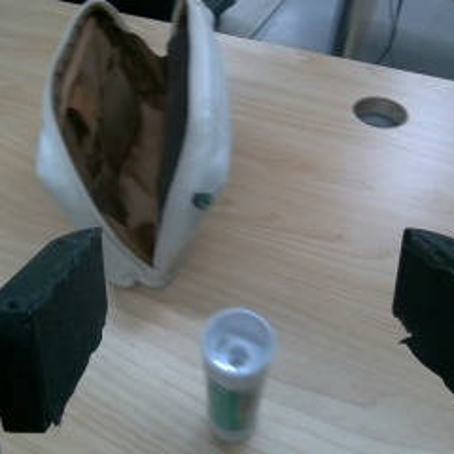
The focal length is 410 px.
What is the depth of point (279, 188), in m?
0.321
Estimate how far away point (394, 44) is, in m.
1.671
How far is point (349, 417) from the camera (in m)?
0.214
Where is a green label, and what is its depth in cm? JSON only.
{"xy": [233, 403], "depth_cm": 15.6}
